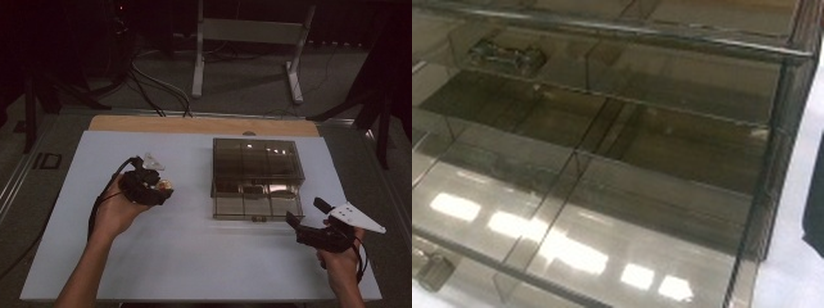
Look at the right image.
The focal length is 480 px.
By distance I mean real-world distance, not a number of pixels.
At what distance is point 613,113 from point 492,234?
0.089 m

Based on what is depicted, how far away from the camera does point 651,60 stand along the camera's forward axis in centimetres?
18.5

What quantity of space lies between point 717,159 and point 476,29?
0.117m

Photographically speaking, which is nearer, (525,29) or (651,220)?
(525,29)

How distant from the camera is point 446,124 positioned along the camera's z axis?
0.252m

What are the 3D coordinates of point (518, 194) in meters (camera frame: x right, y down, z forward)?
(-0.054, 0.022, 0.259)

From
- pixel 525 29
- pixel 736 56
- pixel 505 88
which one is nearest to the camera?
pixel 736 56

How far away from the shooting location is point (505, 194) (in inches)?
10.18

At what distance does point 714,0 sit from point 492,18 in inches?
5.17

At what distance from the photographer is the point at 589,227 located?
0.241m

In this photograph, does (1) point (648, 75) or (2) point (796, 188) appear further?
(2) point (796, 188)

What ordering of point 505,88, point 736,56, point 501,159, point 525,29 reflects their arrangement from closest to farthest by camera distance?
point 736,56 → point 525,29 → point 505,88 → point 501,159

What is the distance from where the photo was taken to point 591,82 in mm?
201

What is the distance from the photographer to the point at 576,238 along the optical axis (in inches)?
9.31

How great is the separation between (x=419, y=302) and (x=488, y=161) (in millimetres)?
82

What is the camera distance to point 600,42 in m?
0.188

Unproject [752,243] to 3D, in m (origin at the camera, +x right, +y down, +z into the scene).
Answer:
(0.043, 0.029, 0.169)

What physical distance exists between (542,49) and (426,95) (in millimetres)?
88

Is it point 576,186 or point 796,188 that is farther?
point 796,188

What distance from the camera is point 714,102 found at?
187 millimetres

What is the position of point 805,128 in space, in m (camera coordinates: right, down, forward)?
(0.108, -0.016, 0.300)

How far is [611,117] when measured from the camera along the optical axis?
20.9cm

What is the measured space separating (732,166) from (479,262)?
4.15 inches
